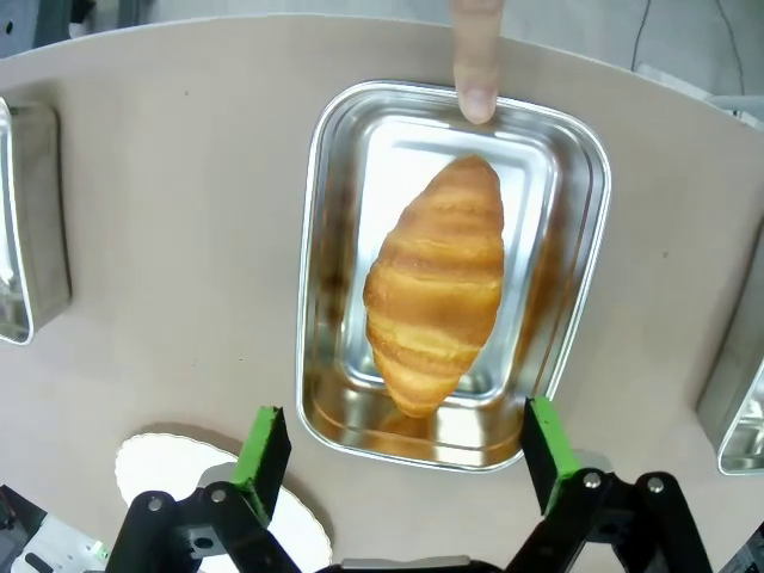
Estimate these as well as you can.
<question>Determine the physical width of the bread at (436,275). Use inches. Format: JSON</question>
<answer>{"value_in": 2.5}</answer>
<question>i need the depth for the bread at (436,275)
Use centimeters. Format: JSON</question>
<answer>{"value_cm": 19.5}</answer>
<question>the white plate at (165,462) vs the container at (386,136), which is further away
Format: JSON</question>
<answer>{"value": "white plate"}</answer>
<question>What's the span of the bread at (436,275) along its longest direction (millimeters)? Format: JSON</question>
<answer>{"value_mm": 126}</answer>
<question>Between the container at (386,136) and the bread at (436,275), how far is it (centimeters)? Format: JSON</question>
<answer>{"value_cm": 7.8}</answer>
